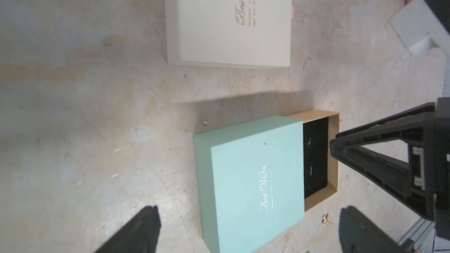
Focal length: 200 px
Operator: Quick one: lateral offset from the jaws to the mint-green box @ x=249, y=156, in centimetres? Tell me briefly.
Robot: Should be 0.5cm to the right.
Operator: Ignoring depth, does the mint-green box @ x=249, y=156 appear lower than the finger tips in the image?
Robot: No.
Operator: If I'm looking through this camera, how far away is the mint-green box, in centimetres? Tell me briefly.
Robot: Estimated at 15.1cm.
